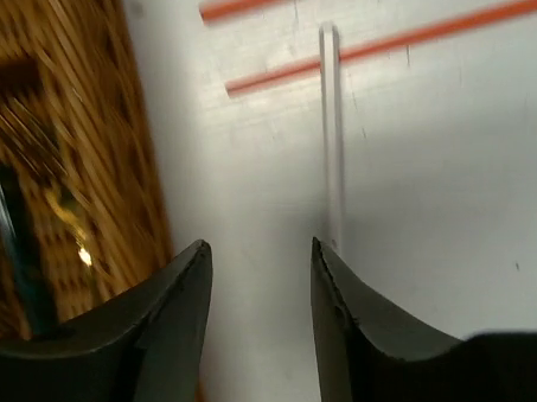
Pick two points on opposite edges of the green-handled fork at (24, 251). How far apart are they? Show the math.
Actual size ≈ 1.5 cm
Opposite edges: (7, 257), (37, 247)
Size in pixels = sqrt((37 - 7)^2 + (257 - 247)^2) = 32 px
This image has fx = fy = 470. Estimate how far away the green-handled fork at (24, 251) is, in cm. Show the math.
Depth = focal length * actual size / size in pixels = 470 * 1.5 / 32 = 22.0 cm
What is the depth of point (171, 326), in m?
0.09
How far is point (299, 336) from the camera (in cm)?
23.5
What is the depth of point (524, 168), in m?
0.21
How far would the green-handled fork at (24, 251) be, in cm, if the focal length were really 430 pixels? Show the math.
Depth = focal length * actual size / size in pixels = 430 * 1.5 / 32 = 20.2 cm
